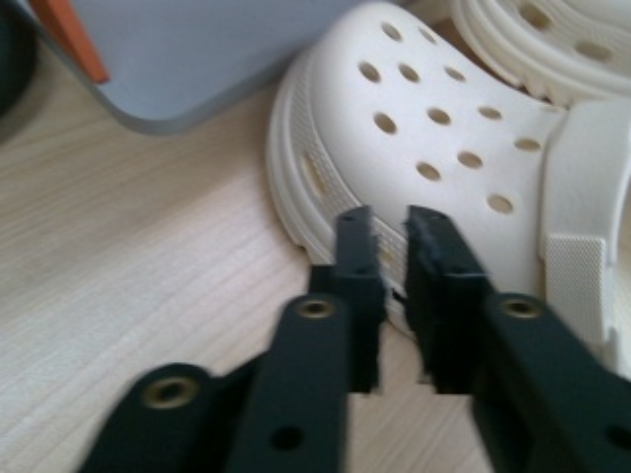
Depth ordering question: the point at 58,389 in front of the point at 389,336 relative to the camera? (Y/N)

Y

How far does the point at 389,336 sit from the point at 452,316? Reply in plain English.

Close to 11.9 centimeters.

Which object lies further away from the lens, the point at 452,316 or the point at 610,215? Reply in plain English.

Probably the point at 610,215.

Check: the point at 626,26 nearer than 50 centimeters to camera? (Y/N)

Y

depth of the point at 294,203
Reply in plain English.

18.3 centimeters from the camera.

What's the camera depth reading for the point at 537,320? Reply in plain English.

I'd say 6.7 centimeters.

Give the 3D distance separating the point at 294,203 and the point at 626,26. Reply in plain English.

roughly 20.8 centimeters

